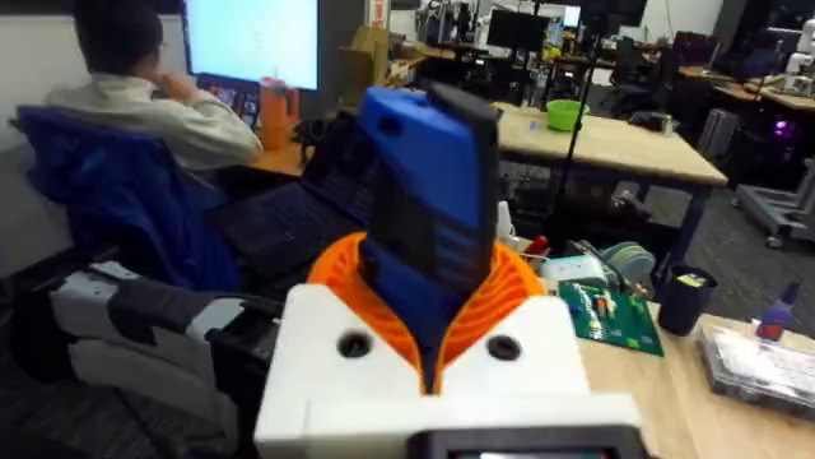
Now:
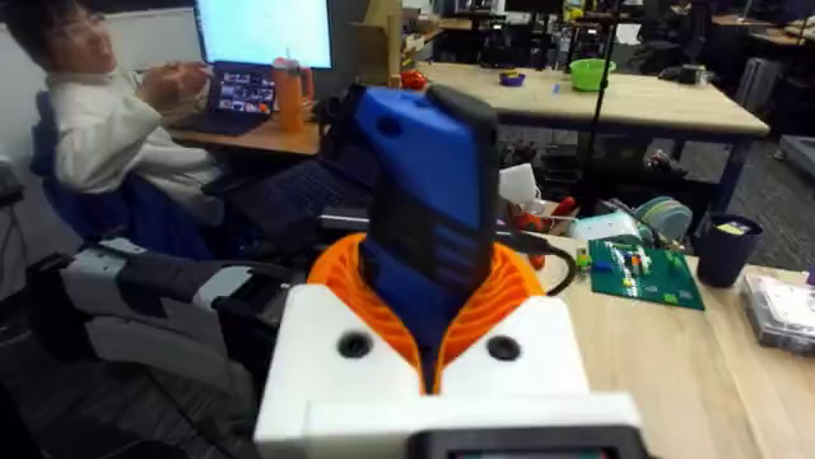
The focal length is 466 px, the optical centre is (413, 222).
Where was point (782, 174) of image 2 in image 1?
[738, 220]
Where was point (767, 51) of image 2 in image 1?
[727, 104]
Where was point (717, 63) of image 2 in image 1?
[682, 111]
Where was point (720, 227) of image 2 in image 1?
[679, 278]
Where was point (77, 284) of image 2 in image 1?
[66, 307]
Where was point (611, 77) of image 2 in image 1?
[585, 119]
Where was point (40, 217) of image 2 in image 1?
[0, 217]
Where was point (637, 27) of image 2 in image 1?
[610, 72]
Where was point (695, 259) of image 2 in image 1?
[657, 305]
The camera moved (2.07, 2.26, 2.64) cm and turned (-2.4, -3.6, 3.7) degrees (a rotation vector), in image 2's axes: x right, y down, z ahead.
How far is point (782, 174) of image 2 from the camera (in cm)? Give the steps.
Same point in image 1: (738, 220)
Lens distortion: small
Corrected for the turn = (738, 220) rotated by (2.4, 3.6, -3.7) degrees = (783, 177)
Disparity in y = 177 - 174 = 3 px, too small to triangulate
Depth ~ 349.8 cm
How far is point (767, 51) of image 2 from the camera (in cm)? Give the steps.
Same point in image 1: (727, 104)
Lens distortion: small
Corrected for the turn = (727, 104) rotated by (2.4, 3.6, -3.7) degrees = (766, 55)
Disparity in y = 55 - 51 = 4 px, too small to triangulate
Depth ~ 455.7 cm
